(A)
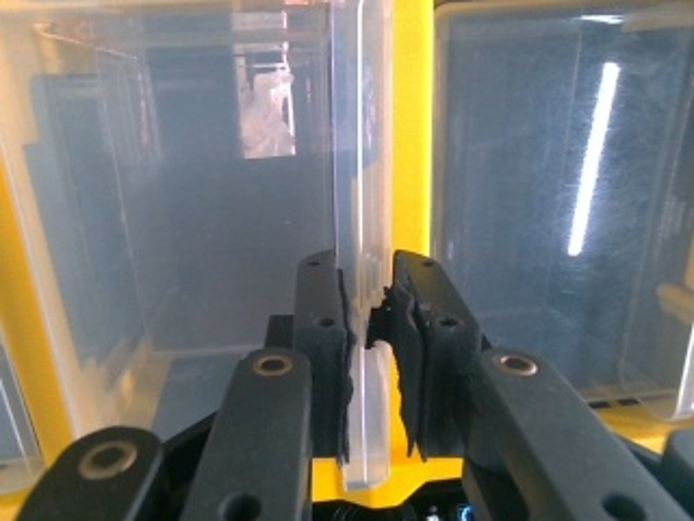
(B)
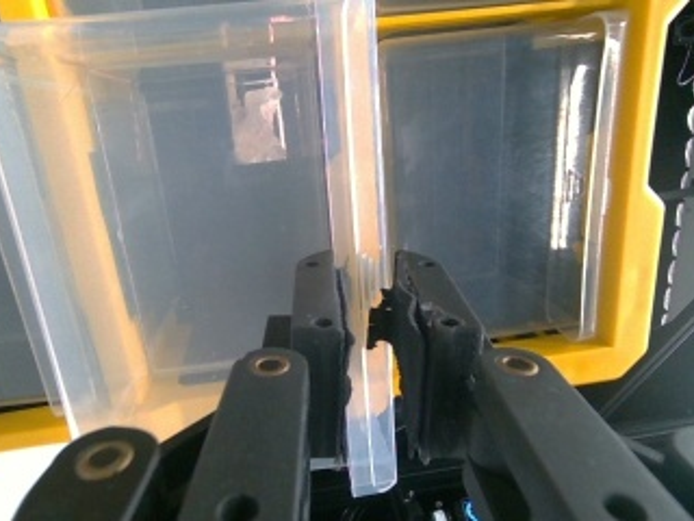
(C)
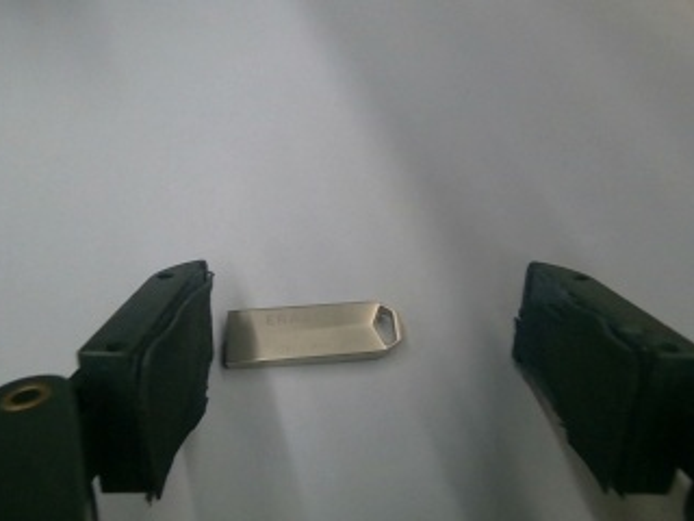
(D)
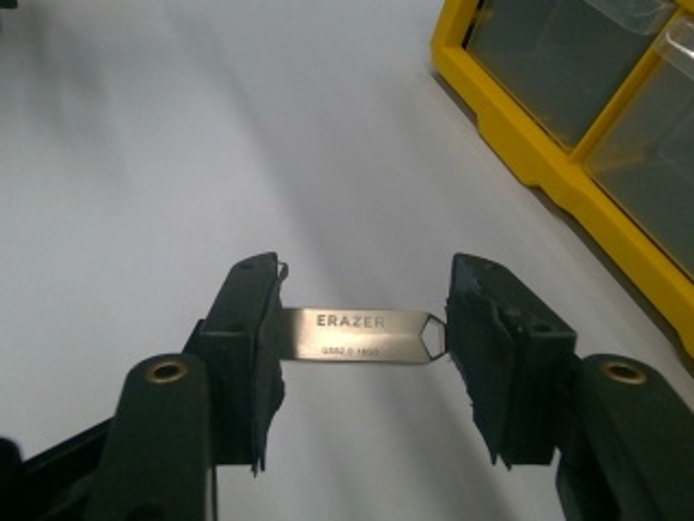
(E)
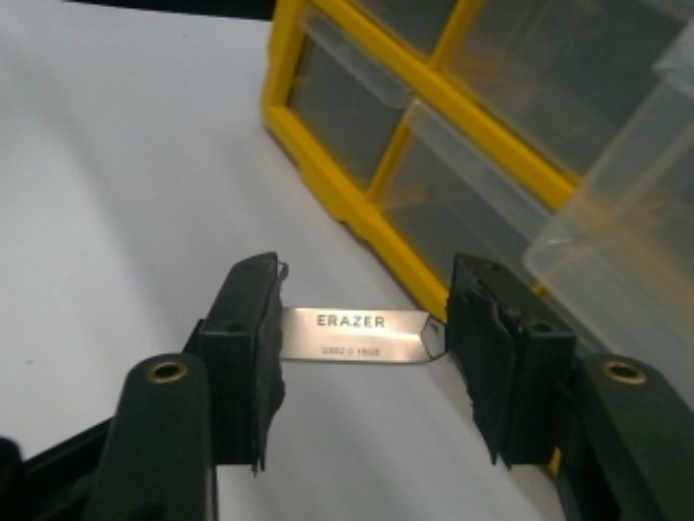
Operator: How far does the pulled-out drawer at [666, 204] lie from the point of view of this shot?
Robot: 18.9 cm.
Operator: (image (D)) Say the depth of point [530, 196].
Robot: 27.4 cm.
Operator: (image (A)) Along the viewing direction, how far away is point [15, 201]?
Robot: 10.0 cm.
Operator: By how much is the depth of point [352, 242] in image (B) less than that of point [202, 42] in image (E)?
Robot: 35.7 cm.
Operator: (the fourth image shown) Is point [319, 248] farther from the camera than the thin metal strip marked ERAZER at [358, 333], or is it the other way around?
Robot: Point [319, 248].
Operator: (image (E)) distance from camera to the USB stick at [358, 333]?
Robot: 8.8 cm.
